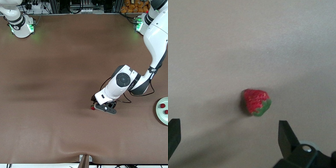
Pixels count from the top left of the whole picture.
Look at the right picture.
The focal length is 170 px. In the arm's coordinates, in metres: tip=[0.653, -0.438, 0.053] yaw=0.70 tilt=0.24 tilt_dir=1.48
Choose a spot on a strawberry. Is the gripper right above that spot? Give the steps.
Strawberry: pixel (255, 101)
Going straight down, the gripper lands at: (225, 117)
Gap right in the image ≈ 0.035 m
Gap up in the image ≈ 0.023 m
Image right, in the arm's axes = (cos(yaw), sin(yaw)) = (cos(0.70), sin(0.70)) = (0.765, 0.644)
Image up, in the arm's axes = (-sin(yaw), cos(yaw)) = (-0.644, 0.765)
Move = gap right × image right + gap up × image up = 0.035 × (0.765, 0.644) + 0.023 × (-0.644, 0.765) = (0.012, 0.040) m
Goal = tip + move = (0.653, -0.438) + (0.012, 0.040) = (0.665, -0.398) m
Distance to move = √(0.012² + 0.040²) = 0.042 m
Lined up (within 0.02 m)? 0.042 ≥ 0.02, so no
